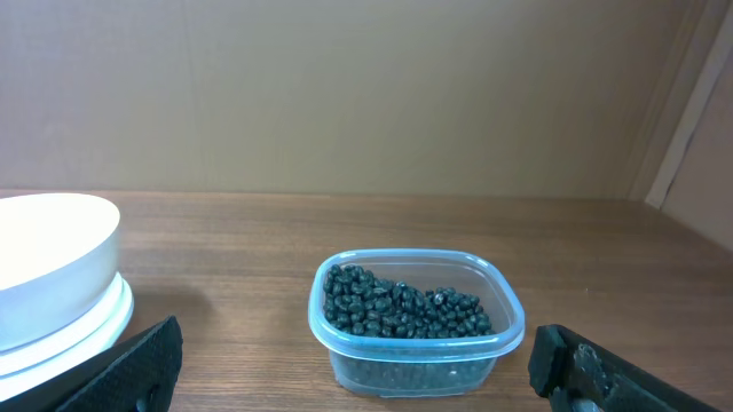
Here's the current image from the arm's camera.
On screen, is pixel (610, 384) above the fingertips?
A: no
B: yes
A

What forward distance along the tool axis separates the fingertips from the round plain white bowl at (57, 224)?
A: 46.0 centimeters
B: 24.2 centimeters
B

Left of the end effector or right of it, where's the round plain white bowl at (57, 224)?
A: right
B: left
B

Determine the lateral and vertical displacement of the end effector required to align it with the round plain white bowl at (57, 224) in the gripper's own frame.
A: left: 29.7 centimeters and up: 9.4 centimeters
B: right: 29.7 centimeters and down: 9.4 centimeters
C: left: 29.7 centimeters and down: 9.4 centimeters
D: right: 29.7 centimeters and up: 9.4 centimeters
C

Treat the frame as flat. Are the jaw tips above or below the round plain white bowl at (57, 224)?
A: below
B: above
A

